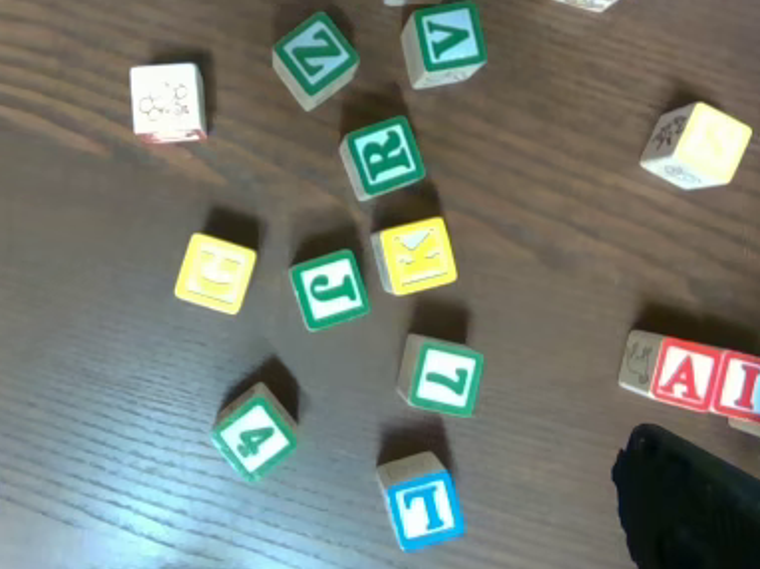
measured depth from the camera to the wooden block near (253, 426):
28.7 centimetres.
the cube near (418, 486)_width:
3.1 centimetres.
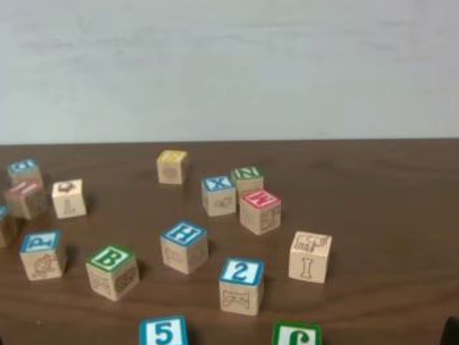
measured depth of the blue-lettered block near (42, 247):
36.0 centimetres.
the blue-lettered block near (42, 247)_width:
3.4 centimetres.
